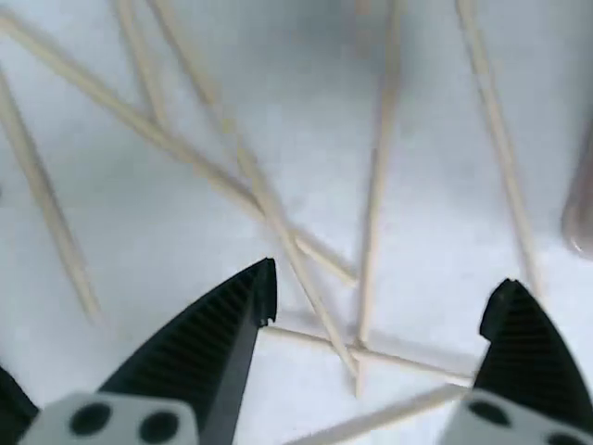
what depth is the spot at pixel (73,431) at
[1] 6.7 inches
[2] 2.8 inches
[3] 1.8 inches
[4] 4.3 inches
2

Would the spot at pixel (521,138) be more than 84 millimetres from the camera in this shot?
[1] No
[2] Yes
2

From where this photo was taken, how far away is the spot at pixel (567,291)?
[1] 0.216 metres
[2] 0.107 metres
1

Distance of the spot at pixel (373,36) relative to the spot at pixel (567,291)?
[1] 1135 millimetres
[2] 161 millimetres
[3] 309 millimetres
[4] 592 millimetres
2

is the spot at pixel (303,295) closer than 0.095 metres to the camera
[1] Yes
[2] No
2

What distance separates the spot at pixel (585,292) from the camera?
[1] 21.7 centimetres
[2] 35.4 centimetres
1

